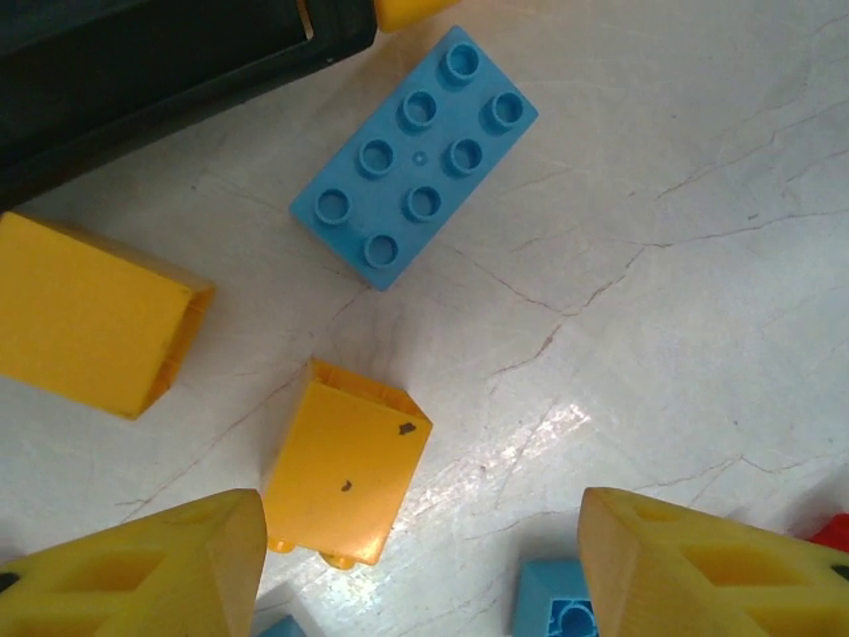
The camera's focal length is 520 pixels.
Ranked by vertical place in the image, with rank 1 nearest the top edge, which of the yellow brick @ (348, 465) or the long blue brick @ (414, 158) has the higher-numbered rank?
A. the yellow brick
B. the long blue brick
A. the yellow brick

If you pan a magnifier downward starting at the photo's top edge, which of the yellow brick @ (348, 465) or the long blue brick @ (414, 158) does it pass over first?
A. the long blue brick
B. the yellow brick
A. the long blue brick

